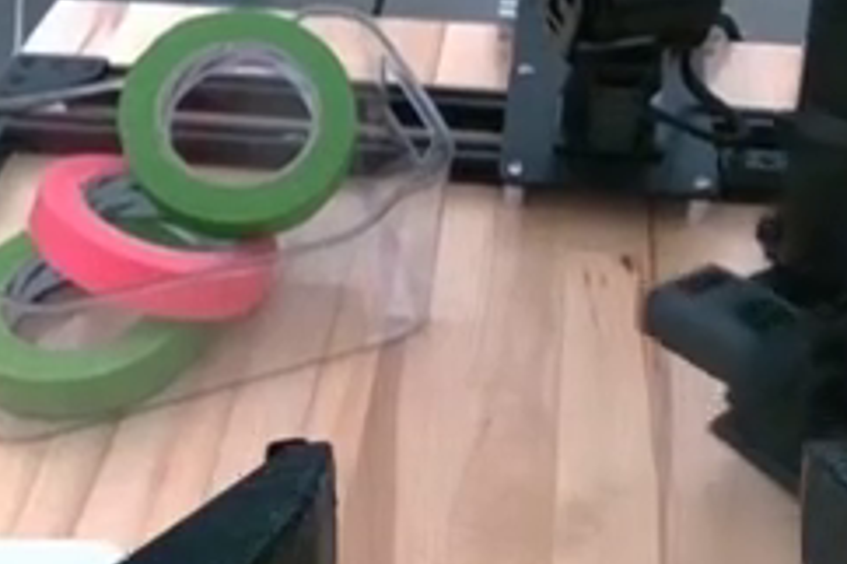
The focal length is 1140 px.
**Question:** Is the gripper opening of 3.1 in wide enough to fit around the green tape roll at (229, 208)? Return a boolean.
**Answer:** false

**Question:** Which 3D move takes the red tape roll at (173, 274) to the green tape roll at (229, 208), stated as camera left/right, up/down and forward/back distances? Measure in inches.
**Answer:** 0.7 in to the right, 1.3 in up and 1.5 in forward

